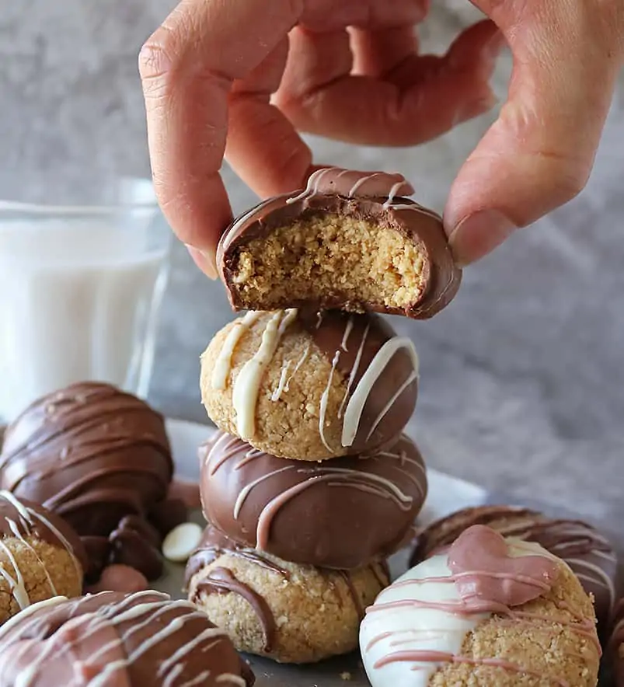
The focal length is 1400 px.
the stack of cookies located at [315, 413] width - 4.4 centimeters
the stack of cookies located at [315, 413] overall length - 10.5 centimeters
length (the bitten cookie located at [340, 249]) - 4.7 centimeters
